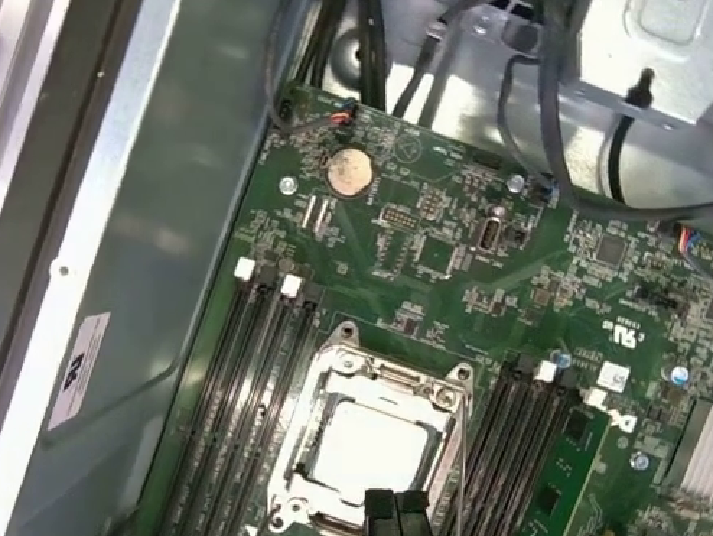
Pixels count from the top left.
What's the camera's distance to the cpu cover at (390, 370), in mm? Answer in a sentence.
The cpu cover at (390, 370) appears at a camera distance of 250 millimeters.
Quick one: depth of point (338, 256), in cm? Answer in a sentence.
The estimated depth of point (338, 256) from the camera is 25.6 centimeters.
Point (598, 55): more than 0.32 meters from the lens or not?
No.
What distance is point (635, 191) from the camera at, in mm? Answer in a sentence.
The distance between the lens and point (635, 191) is 269 millimeters.
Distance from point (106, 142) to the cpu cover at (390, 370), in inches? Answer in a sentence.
The direct distance between the cpu cover at (390, 370) and point (106, 142) works out to 6.7 inches.
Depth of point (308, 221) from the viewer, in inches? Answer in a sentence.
The estimated depth of point (308, 221) from the camera is 10.0 inches.
